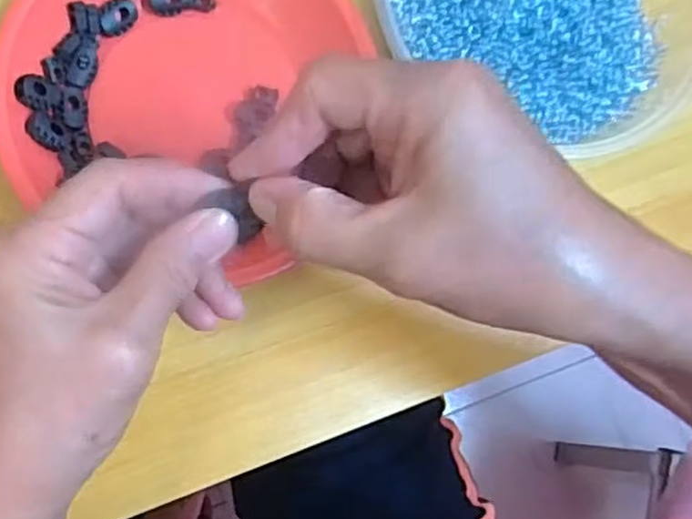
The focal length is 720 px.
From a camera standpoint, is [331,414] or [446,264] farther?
[331,414]

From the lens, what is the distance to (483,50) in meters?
0.414

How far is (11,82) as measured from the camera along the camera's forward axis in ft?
1.151

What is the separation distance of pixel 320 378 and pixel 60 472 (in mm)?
182

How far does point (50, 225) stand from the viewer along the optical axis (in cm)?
21.9

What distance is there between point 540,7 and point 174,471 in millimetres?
315

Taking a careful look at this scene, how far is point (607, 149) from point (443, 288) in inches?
8.29

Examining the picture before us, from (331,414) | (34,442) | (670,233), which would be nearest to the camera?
(34,442)

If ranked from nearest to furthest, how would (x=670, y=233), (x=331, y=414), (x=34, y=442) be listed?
(x=34, y=442)
(x=331, y=414)
(x=670, y=233)

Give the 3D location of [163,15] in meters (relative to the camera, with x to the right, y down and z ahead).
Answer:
(-0.102, -0.132, 0.396)

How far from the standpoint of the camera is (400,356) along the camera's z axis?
1.291ft

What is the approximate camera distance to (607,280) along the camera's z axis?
22.1cm

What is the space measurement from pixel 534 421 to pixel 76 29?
82.7 cm

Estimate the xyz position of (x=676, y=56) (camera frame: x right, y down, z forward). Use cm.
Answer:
(17.4, -10.7, 44.0)

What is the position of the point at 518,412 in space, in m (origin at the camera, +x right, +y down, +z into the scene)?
(0.228, 0.215, 1.030)

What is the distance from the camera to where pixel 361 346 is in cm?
38.9

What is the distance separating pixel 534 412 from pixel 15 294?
0.898 m

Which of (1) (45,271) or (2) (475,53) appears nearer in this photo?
(1) (45,271)

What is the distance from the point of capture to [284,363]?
1.254 feet

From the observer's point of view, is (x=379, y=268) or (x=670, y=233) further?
(x=670, y=233)

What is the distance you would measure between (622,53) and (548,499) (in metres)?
0.727

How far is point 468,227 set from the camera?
0.712 feet

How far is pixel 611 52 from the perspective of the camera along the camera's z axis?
0.430 meters
